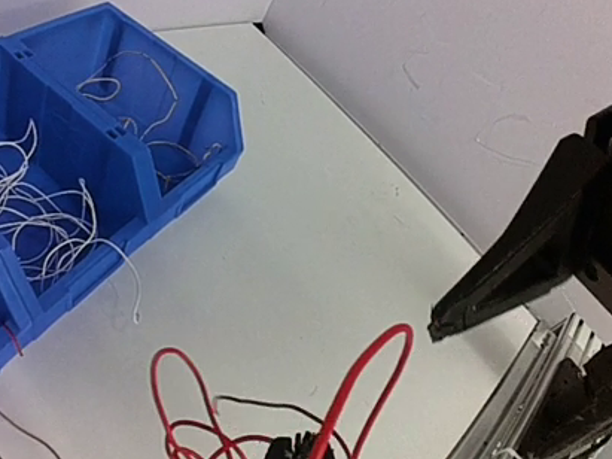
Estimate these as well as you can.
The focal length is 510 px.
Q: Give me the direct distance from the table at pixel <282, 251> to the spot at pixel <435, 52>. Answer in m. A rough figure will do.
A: 0.39 m
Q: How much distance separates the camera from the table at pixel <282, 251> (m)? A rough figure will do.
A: 0.57 m
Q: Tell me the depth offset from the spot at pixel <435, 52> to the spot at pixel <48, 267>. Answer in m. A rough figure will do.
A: -0.30 m
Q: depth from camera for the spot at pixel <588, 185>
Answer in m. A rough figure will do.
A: 0.15 m
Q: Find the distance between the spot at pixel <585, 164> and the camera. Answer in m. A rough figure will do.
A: 0.15 m
